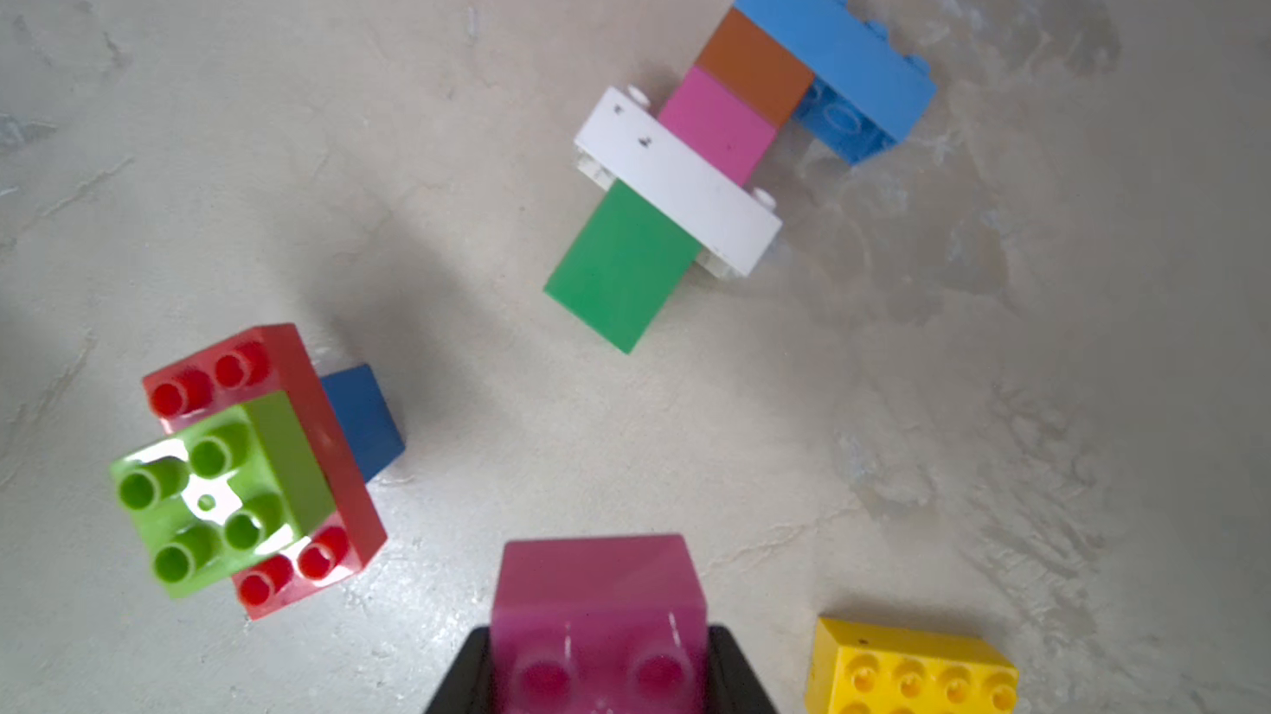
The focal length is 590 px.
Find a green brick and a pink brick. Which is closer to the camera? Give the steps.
Green brick: pixel (223, 491), depth ≈ 12.8 cm
Pink brick: pixel (598, 610), depth ≈ 8.4 cm
Depths: 8.4 < 12.8
Answer: pink brick
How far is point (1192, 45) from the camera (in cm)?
21.4
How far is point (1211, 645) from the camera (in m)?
0.226
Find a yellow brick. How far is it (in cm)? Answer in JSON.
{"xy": [903, 690], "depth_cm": 20.1}
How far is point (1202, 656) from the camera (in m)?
0.226
